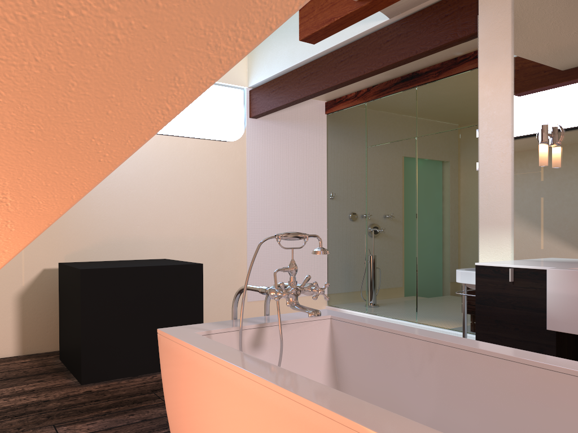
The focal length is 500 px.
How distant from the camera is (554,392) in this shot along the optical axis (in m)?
1.35

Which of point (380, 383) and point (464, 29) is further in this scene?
point (464, 29)

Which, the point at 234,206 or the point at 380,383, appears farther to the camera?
the point at 234,206

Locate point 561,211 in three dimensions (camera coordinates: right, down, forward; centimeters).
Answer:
(139, -13, 255)

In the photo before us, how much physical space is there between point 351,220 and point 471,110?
175cm

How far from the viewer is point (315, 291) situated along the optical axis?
1.86 metres

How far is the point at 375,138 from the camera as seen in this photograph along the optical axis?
5180mm

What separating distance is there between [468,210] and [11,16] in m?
4.19

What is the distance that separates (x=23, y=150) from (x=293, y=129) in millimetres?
5134

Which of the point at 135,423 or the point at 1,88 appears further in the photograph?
the point at 135,423

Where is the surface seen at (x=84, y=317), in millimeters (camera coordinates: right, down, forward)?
(-1349, 536, 3299)

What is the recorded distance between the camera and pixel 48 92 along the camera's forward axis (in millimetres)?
517

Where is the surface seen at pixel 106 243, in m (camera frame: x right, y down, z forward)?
(-1.62, 0.06, 4.44)

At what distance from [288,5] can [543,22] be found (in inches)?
106

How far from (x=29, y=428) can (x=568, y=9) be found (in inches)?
138

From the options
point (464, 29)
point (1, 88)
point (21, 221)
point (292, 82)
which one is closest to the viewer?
point (1, 88)

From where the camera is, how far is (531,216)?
2.68 metres

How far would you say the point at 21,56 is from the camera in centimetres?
47

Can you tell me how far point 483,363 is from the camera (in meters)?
1.53

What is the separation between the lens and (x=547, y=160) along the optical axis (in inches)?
100

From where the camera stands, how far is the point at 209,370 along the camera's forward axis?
4.93 ft

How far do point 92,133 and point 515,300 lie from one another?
2261 mm

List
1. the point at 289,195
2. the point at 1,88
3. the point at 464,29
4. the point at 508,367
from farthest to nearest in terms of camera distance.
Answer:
the point at 289,195 → the point at 464,29 → the point at 508,367 → the point at 1,88
